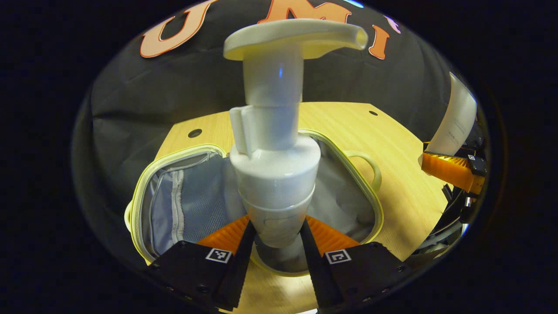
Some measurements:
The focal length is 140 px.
- how far away is the pale wooden table seen at [392, 144] from the camera in this shot
Measure in mm. No need to be exact.
- 418 mm
- Is distance camera to the pale yellow grey-lined suitcase seen at [183, 205] smaller than 500 mm? Reply YES or NO.
- YES
- How much distance lies between the pale wooden table seen at [392, 144] and the pale yellow grey-lined suitcase seen at [183, 205], point to point in mm? No need to be exact.
- 694 mm
- What's the straight distance from the spot at [175, 221] over to the white plastic pump bottle seen at [274, 144] in mm? No need to be exact.
- 260 mm
- Tell me how far into the scene the white plastic pump bottle seen at [274, 144] sits, measured from the camera. Measure in mm. No need to be exact.
- 71 mm
- Is the spot at [209, 145] or is the spot at [360, 131] the farther one from the camera?
- The spot at [360, 131]
- Next: the spot at [285, 186] or the spot at [181, 182], which is closer to the camera?
- The spot at [285, 186]
- Find the distance between the spot at [181, 182] and the spot at [285, 186]. Measure in mm. No need to be exact.
- 285 mm
